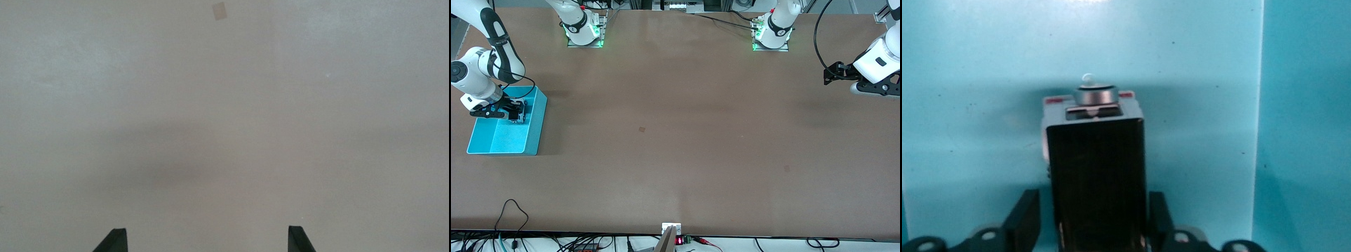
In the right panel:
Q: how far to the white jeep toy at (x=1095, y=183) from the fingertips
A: 27mm
